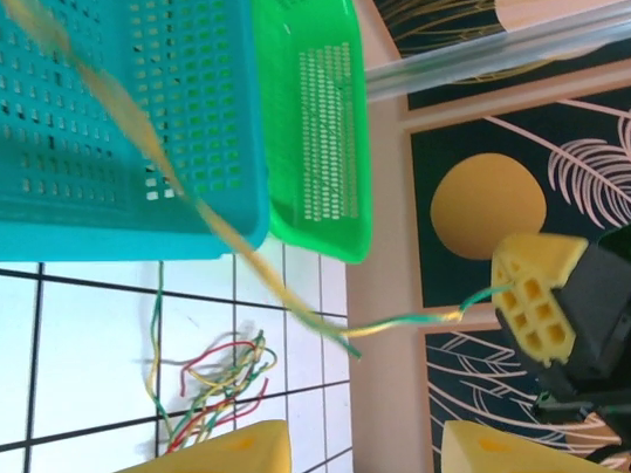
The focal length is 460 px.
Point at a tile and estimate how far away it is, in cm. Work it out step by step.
Position in the image: (12, 296)
Edges: (11, 278), (11, 441)
Apparent size = 441 - 278 = 163 px
Real size ≈ 9.5 cm
Depth = focal length * real size / apparent size = 460 * 9.5 / 163 = 26.8 cm
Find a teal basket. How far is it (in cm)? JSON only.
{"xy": [74, 194], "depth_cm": 31.3}
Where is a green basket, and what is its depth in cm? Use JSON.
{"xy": [308, 36], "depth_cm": 62.9}
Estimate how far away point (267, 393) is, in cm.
51.2
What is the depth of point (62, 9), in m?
0.319
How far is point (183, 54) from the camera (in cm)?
35.6
